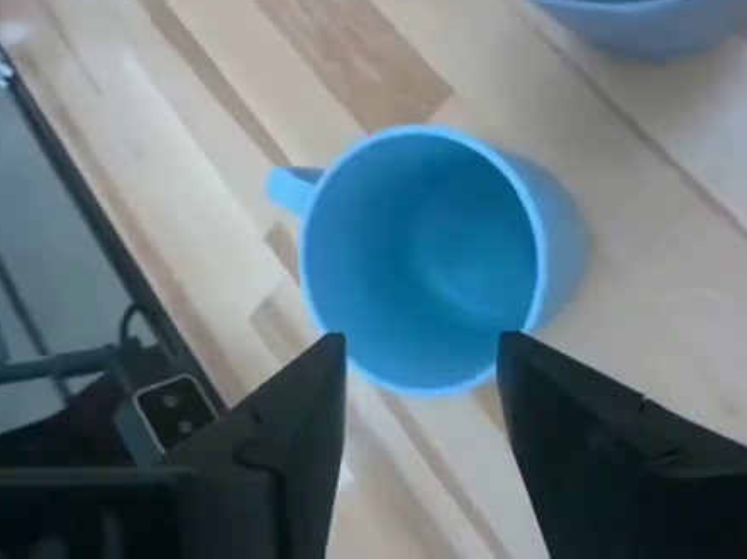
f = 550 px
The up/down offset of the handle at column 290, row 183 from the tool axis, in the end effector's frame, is 0.8 cm up.
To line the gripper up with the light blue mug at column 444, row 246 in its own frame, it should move 2.5 cm right and 3.1 cm down.
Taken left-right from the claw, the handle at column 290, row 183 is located 4.1 cm left.
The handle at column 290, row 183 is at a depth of 21.0 cm.
